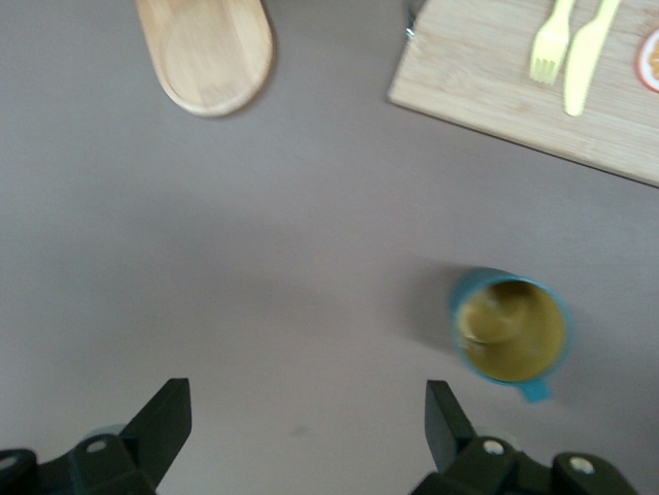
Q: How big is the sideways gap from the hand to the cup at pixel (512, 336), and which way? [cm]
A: Close to 17.6 cm to the right.
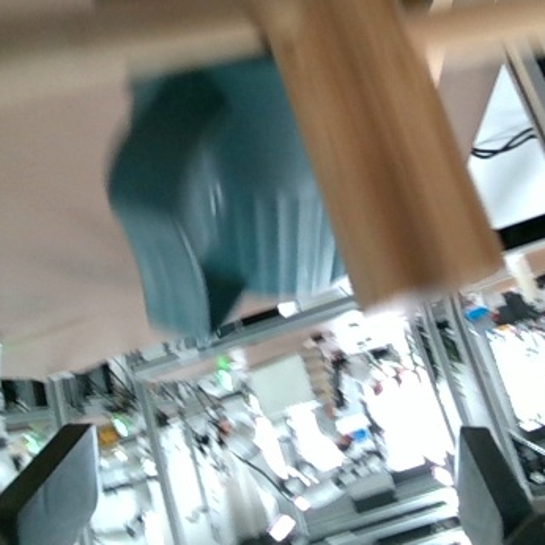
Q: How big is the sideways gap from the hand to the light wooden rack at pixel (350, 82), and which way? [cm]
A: Close to 1.7 cm to the right.
